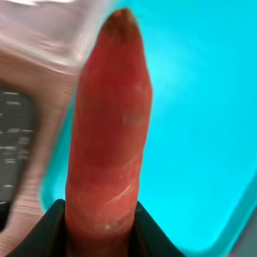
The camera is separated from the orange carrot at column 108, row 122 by 0.067 meters.
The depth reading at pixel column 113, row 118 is 0.067 meters.
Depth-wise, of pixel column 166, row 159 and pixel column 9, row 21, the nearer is pixel column 9, row 21.
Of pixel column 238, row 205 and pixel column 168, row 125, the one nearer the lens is pixel column 168, row 125.
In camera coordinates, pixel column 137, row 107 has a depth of 0.069 meters.
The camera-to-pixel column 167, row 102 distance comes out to 0.318 meters.
